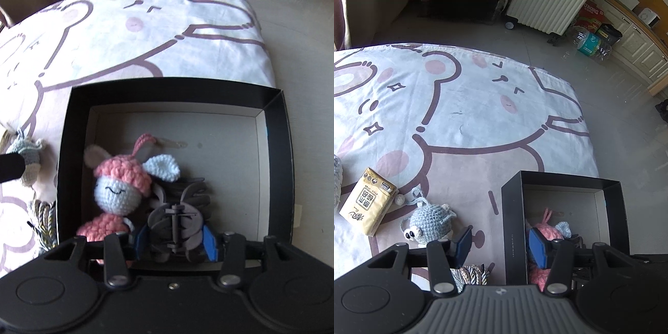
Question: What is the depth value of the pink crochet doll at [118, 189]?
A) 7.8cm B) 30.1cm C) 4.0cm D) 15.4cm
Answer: D

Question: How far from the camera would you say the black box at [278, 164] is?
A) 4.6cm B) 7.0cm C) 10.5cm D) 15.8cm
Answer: D

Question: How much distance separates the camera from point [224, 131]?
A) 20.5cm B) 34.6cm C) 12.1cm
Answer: A

